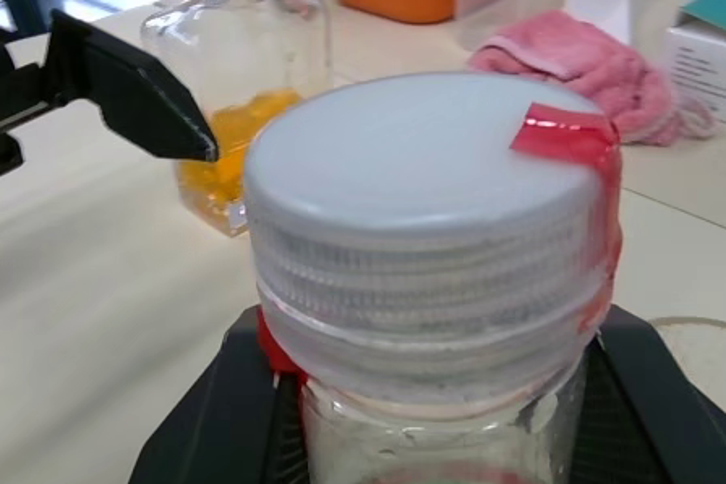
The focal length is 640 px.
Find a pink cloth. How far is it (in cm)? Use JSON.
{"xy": [556, 47], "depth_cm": 50.2}
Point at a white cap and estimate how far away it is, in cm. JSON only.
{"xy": [433, 269], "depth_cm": 5.3}
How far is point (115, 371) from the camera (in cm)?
29.7
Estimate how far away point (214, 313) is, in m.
0.327
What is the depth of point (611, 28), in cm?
59.7
